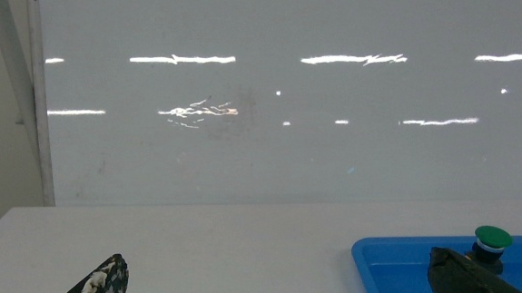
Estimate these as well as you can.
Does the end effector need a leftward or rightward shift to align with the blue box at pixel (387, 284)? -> Easy: right.
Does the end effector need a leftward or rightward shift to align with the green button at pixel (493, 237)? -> Easy: right.
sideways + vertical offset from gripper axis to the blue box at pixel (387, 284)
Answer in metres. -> Move 0.169 m right and 0.271 m down.
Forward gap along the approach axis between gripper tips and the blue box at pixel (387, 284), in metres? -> Approx. 0.259 m.
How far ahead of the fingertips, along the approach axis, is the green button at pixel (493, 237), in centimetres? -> Estimated 25.5 cm.
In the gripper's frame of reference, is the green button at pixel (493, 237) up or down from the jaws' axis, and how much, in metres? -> It's 0.193 m down.
